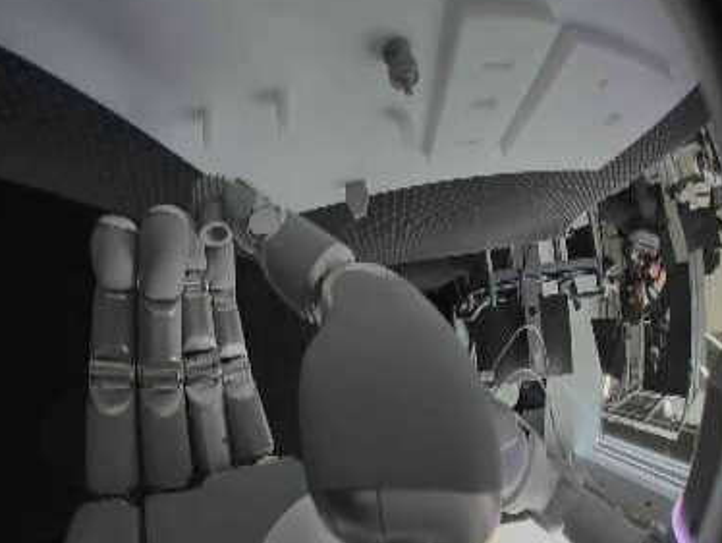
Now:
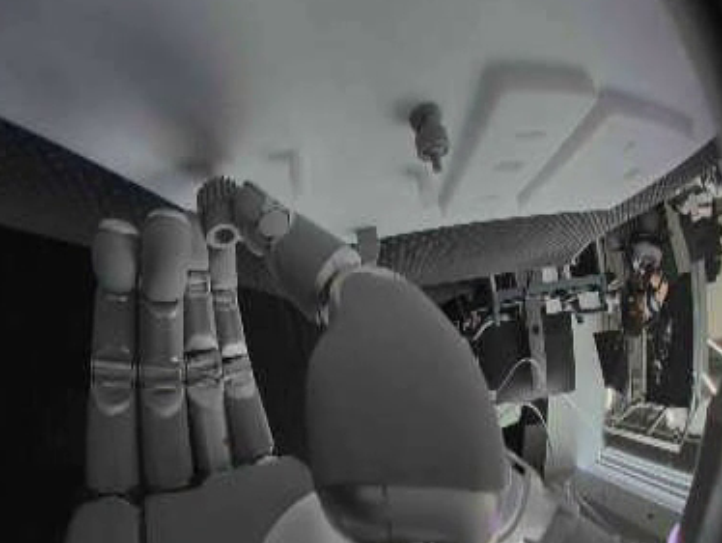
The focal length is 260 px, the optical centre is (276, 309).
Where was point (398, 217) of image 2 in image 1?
[384, 166]
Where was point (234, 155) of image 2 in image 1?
[223, 97]
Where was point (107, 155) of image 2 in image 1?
[107, 98]
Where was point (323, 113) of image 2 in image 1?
[301, 49]
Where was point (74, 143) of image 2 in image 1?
[78, 86]
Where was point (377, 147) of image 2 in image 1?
[355, 86]
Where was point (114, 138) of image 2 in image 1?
[115, 79]
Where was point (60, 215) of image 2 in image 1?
[60, 170]
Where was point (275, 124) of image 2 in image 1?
[259, 62]
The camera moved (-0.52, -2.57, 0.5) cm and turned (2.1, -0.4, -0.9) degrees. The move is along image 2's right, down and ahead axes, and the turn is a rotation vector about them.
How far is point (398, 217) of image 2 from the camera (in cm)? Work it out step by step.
Same point in image 1: (384, 166)
Lens distortion: too large to triangulate
Depth by eye ≈ 19.2 cm
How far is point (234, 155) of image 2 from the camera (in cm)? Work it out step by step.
Same point in image 1: (223, 97)
Lens distortion: too large to triangulate
Depth by eye ≈ 11.3 cm
